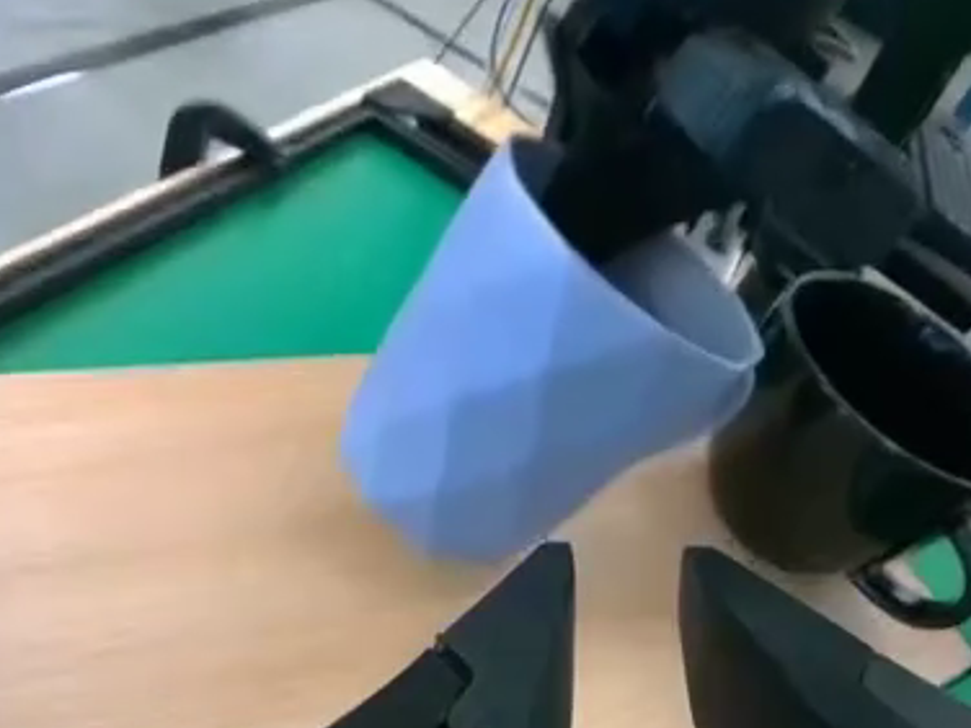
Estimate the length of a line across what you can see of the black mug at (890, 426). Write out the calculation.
Actual size ≈ 11.5 cm
Endpoints: (828, 572), (936, 321)
Apparent size = √((936 − 828)² + (572 − 321)²) = 273 px
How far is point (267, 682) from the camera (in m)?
0.226
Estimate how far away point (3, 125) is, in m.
1.730
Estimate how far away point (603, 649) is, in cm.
28.5
